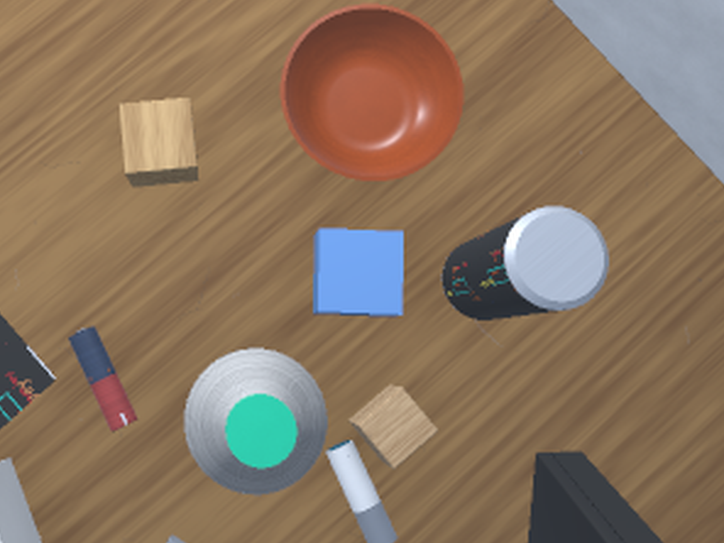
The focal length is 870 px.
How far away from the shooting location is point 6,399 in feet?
1.736

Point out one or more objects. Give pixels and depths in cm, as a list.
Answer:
- can [527,267]: 45.2 cm
- block [392,426]: 52.7 cm
- bottle [255,421]: 36.5 cm
- battery [103,377]: 52.4 cm

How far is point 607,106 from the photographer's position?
61.3 cm

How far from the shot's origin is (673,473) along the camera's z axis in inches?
23.41

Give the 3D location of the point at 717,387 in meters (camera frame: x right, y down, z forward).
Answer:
(0.226, 0.074, 0.605)

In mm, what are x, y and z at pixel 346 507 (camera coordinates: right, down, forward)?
(-11, 148, 559)

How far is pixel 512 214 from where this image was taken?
59.5cm

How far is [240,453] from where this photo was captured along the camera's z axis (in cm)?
36.2

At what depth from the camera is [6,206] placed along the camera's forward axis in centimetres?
54.1

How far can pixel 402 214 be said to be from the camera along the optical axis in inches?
22.96

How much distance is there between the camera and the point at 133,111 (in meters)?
0.517
